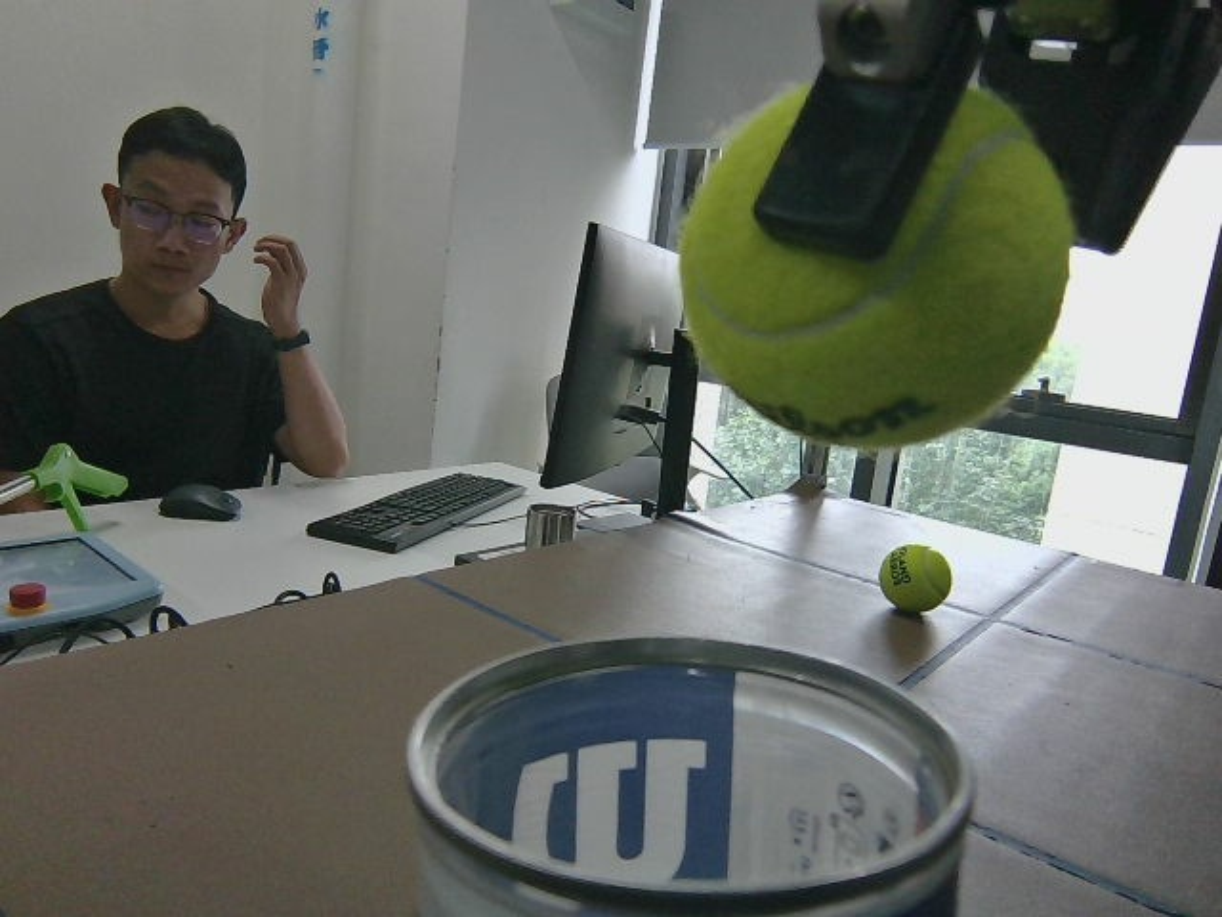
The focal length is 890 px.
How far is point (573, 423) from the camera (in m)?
1.072
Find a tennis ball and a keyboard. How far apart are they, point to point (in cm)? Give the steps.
Tennis ball: pixel (892, 348), depth ≈ 16.2 cm
Keyboard: pixel (405, 516), depth ≈ 130.9 cm
Difference across the image ≈ 36.9 cm
Depth difference = 130.9 − 16.2 = 114.7 cm
Distance = √(difference across the image² + depth difference²) = √(36.9² + 114.7²) = 120.5 cm
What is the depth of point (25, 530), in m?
1.114
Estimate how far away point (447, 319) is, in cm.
246.2
